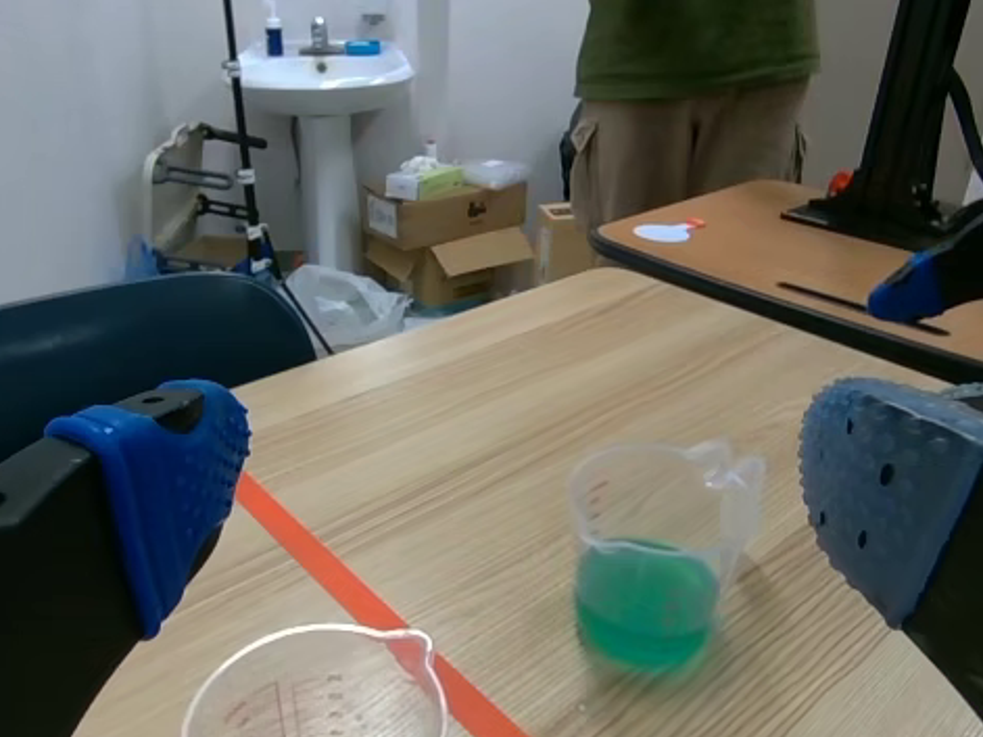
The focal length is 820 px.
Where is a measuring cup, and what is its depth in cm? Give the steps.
Pixel: (664, 514)
Endpoints: (667, 445), (667, 669)
Size in pixels = 669 - 445 = 224 px
True size ≈ 11.6 cm
Distance = focal length * true size / size in pixels = 820 * 11.6 / 224 = 42.5 cm
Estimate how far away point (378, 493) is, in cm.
55.2
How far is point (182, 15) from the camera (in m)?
2.395
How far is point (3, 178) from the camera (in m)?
1.434
